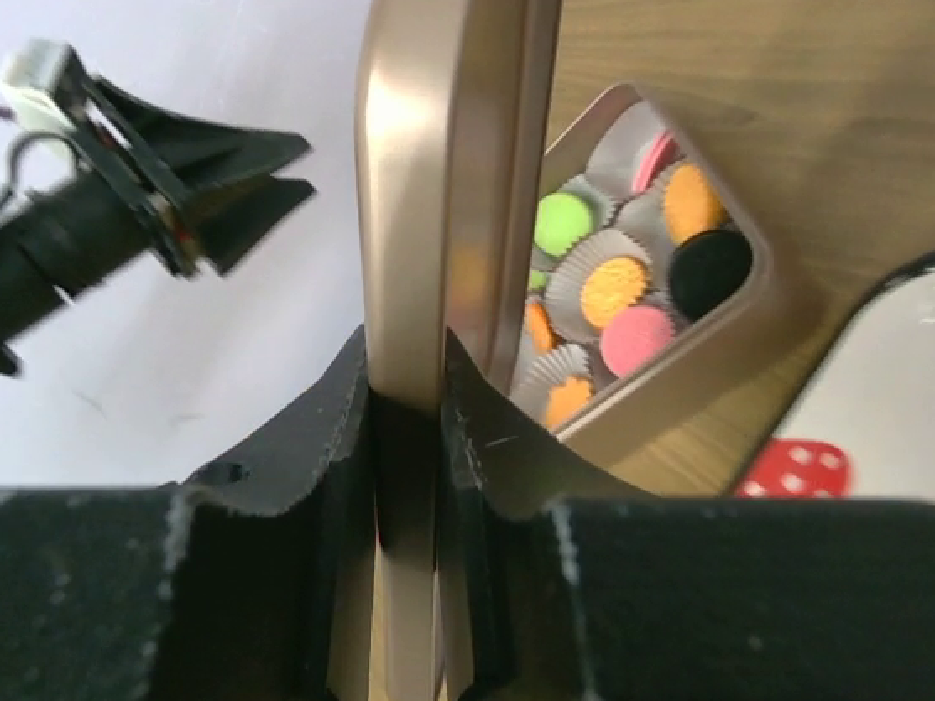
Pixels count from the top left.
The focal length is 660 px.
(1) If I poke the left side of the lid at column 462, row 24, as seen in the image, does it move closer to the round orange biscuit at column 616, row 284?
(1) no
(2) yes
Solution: (2) yes
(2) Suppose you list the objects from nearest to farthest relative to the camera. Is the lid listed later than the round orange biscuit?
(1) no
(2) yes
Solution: (1) no
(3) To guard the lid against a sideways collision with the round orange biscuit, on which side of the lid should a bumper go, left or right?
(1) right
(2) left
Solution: (1) right
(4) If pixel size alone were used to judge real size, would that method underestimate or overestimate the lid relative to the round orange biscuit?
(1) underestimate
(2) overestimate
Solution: (2) overestimate
